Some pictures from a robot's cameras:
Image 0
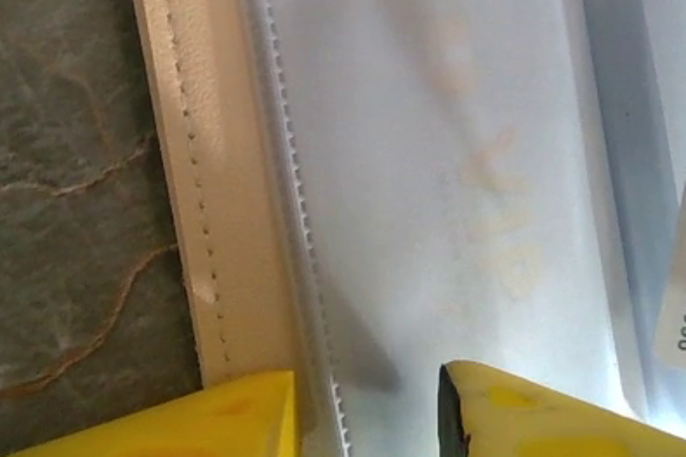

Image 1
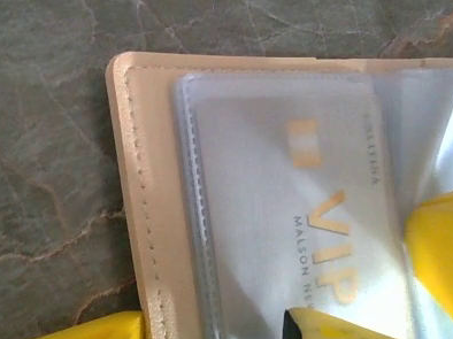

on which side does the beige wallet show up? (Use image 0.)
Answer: Left
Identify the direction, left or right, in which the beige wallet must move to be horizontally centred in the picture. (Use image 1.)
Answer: Right
